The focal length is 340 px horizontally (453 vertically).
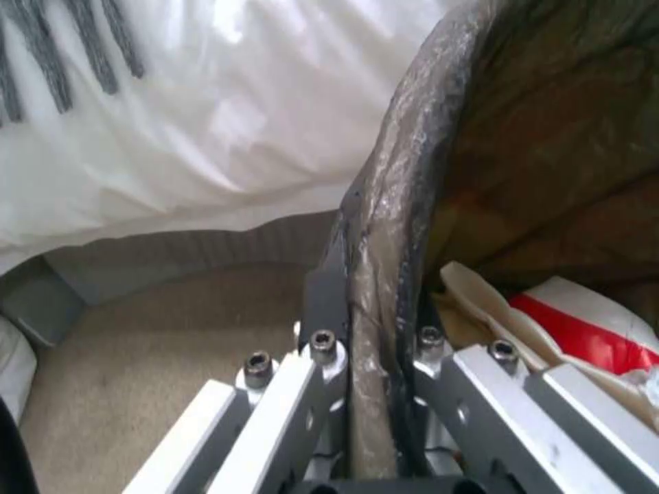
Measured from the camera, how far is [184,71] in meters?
0.332

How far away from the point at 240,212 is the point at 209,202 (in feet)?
0.126

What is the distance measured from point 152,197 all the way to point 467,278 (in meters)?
0.353

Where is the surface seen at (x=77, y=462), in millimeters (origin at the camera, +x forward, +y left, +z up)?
(537, 405, -259)

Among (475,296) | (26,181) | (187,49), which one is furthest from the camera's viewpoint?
(26,181)

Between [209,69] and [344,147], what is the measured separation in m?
0.149

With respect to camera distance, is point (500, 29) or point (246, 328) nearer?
point (500, 29)

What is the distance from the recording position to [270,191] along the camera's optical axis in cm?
39.5

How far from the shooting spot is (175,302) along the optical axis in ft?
2.204

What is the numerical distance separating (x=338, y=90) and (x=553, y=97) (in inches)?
8.15

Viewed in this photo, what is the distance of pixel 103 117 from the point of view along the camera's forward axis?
0.351 metres

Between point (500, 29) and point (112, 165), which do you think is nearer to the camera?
point (500, 29)

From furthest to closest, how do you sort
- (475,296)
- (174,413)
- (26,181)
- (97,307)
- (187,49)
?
1. (97,307)
2. (174,413)
3. (26,181)
4. (187,49)
5. (475,296)

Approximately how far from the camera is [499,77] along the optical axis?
145mm

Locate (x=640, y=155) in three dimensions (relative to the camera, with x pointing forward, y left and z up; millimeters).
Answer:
(177, -168, 38)

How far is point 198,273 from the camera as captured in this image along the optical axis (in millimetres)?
700

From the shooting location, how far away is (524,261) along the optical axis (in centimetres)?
24.3

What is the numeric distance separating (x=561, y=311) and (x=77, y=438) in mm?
699

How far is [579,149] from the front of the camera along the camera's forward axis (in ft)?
0.603

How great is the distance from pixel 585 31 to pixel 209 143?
327 millimetres

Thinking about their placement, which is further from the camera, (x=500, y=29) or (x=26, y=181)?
(x=26, y=181)

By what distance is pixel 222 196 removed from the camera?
0.392m

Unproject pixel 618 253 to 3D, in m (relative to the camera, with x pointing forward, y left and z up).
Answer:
(0.226, -0.198, -0.002)
